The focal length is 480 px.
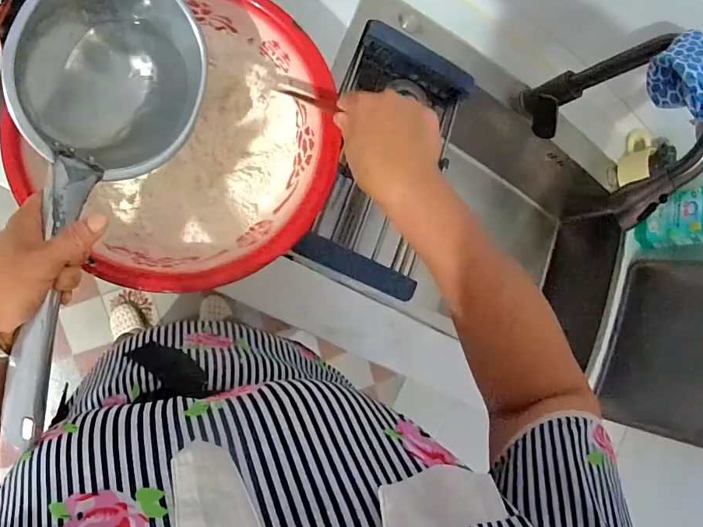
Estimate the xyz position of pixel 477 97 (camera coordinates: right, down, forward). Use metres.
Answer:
(0.222, -0.264, 0.746)

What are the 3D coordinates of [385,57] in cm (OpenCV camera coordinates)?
(6.9, -32.4, 72.0)

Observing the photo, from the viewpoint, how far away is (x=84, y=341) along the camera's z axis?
1154mm

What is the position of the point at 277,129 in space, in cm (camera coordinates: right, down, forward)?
(-8.5, -16.0, 55.2)

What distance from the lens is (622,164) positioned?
86.4 centimetres

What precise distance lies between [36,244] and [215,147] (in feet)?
1.003

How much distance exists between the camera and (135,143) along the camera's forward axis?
42.2cm

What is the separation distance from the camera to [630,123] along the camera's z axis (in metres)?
0.836

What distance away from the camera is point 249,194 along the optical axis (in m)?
0.528

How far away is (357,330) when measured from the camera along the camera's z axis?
63.4 centimetres

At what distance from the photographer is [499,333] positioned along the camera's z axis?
358mm

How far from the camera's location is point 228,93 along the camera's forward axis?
0.532 metres

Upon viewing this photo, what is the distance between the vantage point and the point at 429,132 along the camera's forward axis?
0.386 metres
